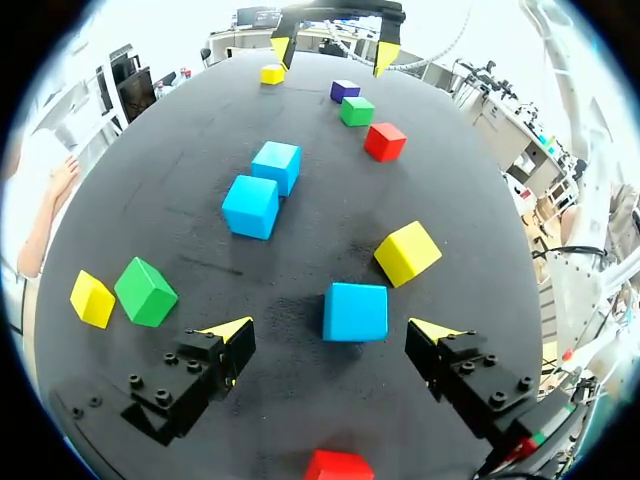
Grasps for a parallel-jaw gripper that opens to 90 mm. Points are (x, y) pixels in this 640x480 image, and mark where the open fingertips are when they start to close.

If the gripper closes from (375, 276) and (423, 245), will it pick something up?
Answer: Yes

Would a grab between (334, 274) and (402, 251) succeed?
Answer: No

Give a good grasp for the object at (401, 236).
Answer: [[366, 219], [433, 301]]

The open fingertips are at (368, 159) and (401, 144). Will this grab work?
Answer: Yes

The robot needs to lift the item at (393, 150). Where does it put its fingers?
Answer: [[358, 132], [396, 167]]

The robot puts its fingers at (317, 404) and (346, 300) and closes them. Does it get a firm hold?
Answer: No

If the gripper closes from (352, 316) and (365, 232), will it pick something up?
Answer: No

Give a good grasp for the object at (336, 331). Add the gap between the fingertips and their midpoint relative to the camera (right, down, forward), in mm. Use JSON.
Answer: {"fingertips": [[305, 316], [389, 317]], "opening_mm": 54, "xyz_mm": [12, 45, 124]}

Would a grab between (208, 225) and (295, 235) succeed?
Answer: Yes

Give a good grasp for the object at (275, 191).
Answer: [[210, 213], [300, 223]]

